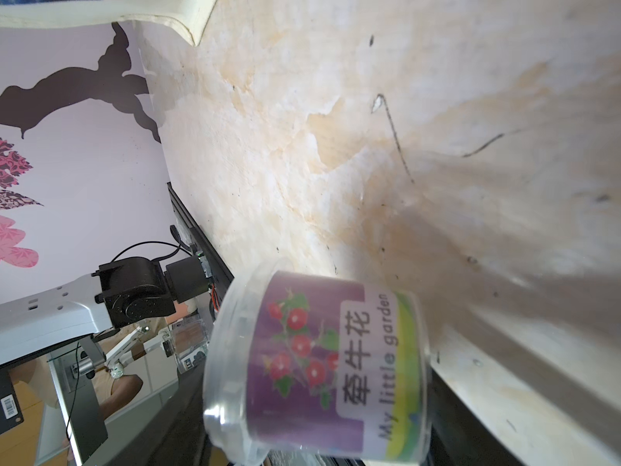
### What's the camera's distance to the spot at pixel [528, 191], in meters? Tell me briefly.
It's roughly 0.074 metres from the lens.

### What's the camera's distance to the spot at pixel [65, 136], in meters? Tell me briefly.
It's roughly 0.523 metres from the lens.

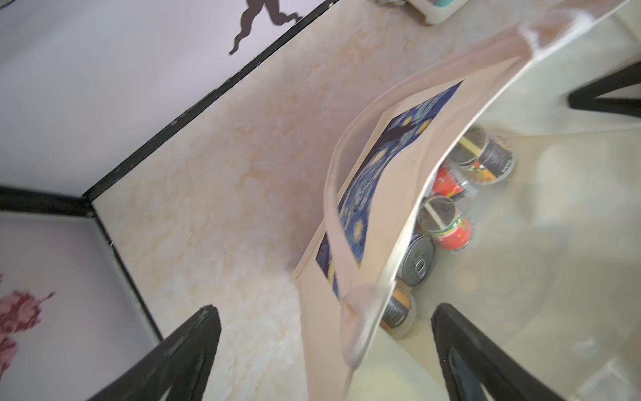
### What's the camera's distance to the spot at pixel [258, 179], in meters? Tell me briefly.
It's roughly 0.453 metres from the lens.

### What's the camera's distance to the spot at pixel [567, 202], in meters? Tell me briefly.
It's roughly 0.261 metres from the lens.

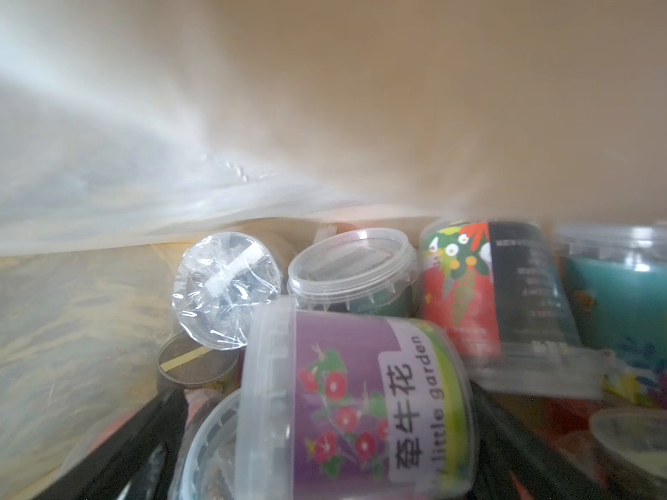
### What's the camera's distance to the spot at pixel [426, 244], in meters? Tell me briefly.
It's roughly 0.144 metres from the lens.

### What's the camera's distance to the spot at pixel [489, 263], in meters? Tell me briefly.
It's roughly 0.121 metres from the lens.

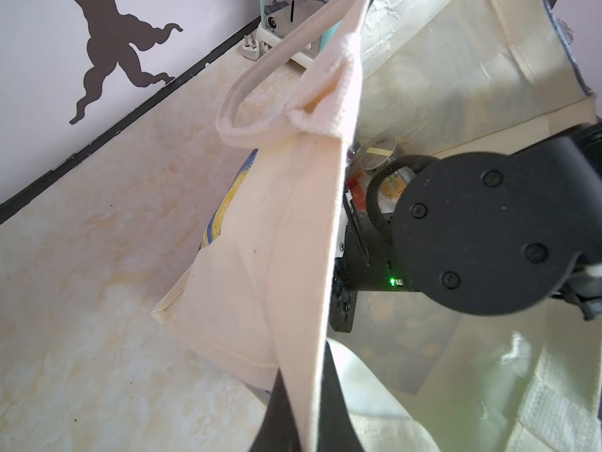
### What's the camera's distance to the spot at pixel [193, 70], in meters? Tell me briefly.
It's roughly 0.515 metres from the lens.

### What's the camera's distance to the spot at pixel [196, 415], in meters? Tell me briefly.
It's roughly 0.318 metres from the lens.

